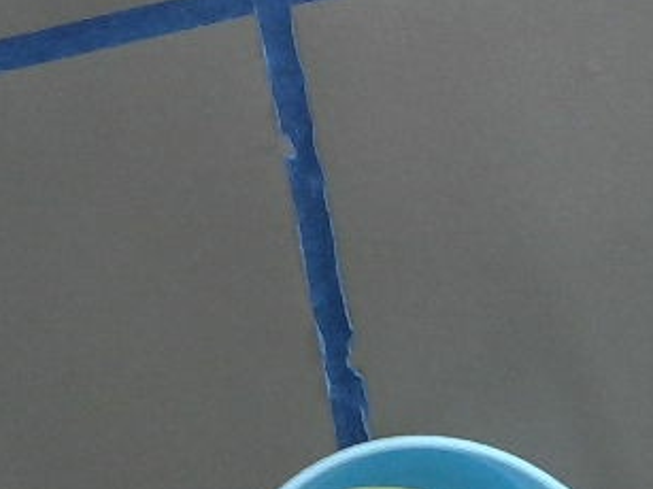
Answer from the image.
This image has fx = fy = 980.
[request] How far back from the lens is the spot at <88, 81>?
[reply] The camera is 27.4 centimeters from the spot at <88, 81>.
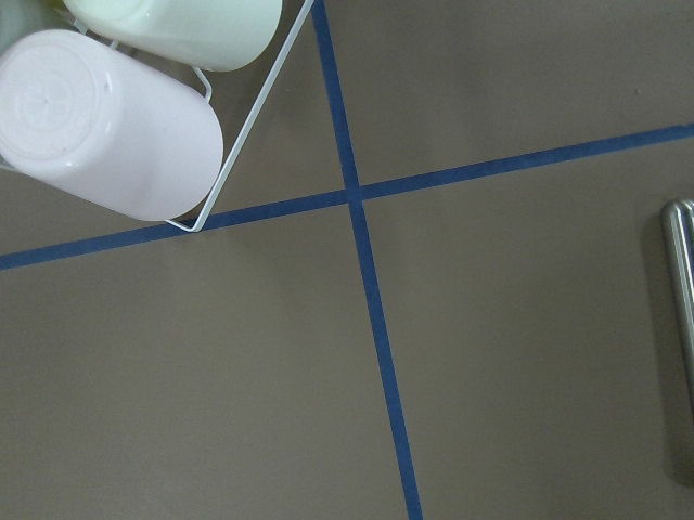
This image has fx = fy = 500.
[request] How far back from the lens is the spot at <512, 34>?
[reply] The camera is 34.6 centimeters from the spot at <512, 34>.
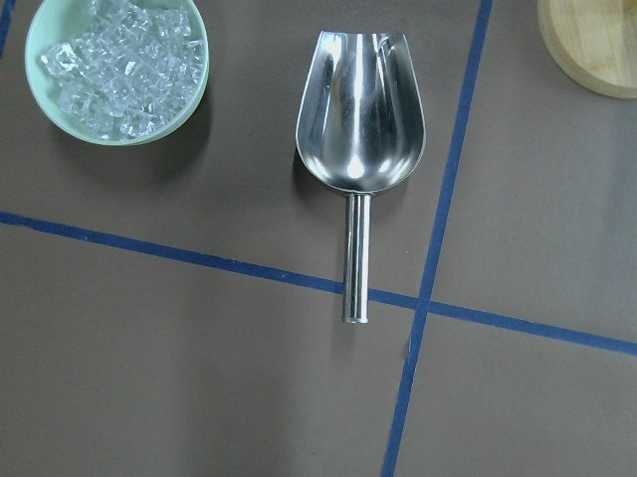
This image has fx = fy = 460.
[request] How far back from the lens is the spot at <573, 240>?
[reply] The camera is 38.5 centimeters from the spot at <573, 240>.
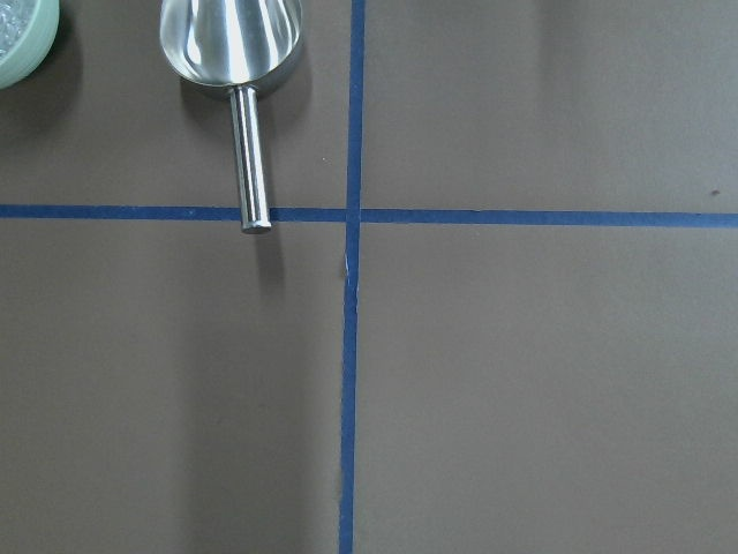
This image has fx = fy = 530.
[request] How far back from the lens is the spot at <579, 294>?
[reply] The camera is 38.4 centimeters from the spot at <579, 294>.
